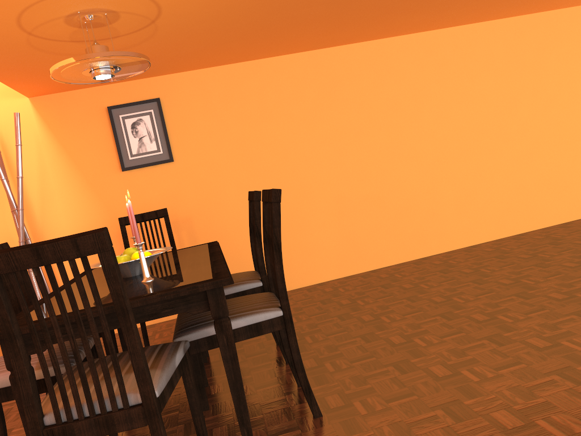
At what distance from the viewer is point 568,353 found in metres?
1.82

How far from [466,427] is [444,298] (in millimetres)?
1342

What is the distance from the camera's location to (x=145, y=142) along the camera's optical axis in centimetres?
354

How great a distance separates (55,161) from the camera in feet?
11.3

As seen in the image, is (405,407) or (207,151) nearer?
(405,407)

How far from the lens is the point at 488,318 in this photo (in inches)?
92.1

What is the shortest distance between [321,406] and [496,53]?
3.32 m

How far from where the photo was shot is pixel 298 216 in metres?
3.77

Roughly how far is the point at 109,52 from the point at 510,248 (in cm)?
295

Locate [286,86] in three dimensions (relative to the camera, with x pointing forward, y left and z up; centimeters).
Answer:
(371, 3, 97)

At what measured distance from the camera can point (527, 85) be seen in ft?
13.3

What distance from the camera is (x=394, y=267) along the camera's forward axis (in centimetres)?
384

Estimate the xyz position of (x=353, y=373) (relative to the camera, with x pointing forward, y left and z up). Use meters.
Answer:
(2.03, -0.26, -0.63)

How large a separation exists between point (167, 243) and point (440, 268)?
1.93 metres

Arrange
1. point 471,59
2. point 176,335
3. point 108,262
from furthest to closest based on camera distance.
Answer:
point 471,59 → point 176,335 → point 108,262

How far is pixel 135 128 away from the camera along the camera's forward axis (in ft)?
11.6

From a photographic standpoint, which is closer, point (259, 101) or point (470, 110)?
point (259, 101)

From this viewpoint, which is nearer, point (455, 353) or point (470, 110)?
point (455, 353)

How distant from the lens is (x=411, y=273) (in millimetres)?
3506

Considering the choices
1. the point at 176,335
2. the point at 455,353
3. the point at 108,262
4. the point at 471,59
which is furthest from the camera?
the point at 471,59

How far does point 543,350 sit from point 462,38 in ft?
9.27

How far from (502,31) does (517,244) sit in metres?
1.70

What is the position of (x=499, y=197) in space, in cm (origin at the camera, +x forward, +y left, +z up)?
(405, -168, 16)
